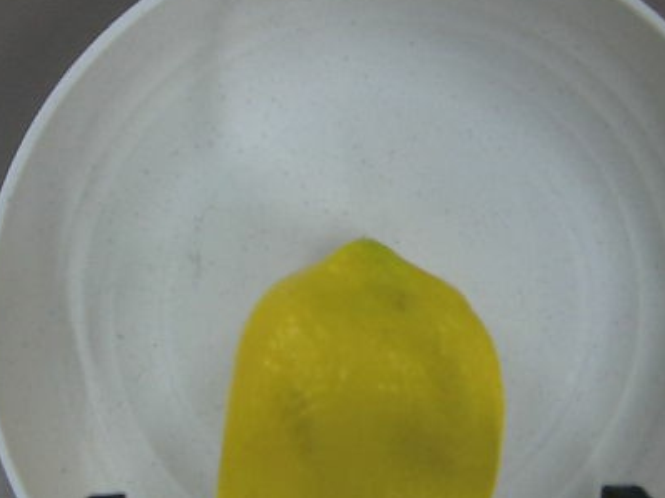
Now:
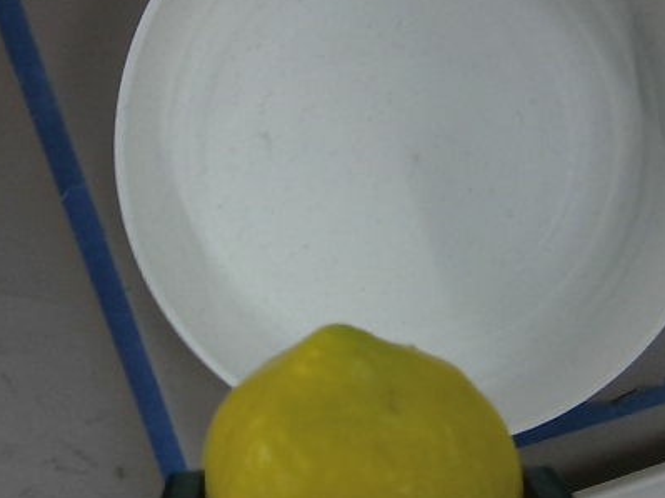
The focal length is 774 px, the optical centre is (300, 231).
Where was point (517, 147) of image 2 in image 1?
[513, 333]
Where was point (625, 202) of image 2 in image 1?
[638, 430]
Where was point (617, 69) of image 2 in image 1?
[656, 262]
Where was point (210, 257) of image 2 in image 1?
[95, 397]
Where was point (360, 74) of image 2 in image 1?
[333, 204]
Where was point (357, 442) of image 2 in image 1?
moved
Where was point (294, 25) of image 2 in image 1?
[260, 129]
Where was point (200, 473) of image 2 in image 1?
on the gripper
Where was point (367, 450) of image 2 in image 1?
moved
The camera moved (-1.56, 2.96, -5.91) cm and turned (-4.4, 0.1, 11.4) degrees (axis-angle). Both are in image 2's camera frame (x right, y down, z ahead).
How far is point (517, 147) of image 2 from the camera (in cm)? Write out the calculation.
In image 1: (513, 333)
Lens distortion: small
Corrected for the turn = (513, 333) rotated by (4.4, -0.1, -11.4) degrees = (520, 230)
Parallax in y = 230 − 147 = 83 px
Pixels from centre = 230 − 231 = -1 px
Depth = (focal length × move down − pixels from centre × move ahead) / parallax = (774 × 2.96 − (-1) × (-5.91)) / 83 = (2291.04 − 5.91) / 83 = 2285.13 / 83 = 27.5 cm
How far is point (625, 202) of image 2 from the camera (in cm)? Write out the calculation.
In image 1: (638, 430)
Lens distortion: small
Corrected for the turn = (638, 430) rotated by (4.4, -0.1, -11.4) degrees = (658, 299)
Parallax in y = 299 − 202 = 97 px
Pixels from centre = 299 − 231 = 68 px
Depth = (focal length × move down − pixels from centre × move ahead) / parallax = (774 × 2.96 − 68 × (-5.91)) / 97 = (2291.04 − (-401.88)) / 97 = 2692.92 / 97 = 27.8 cm
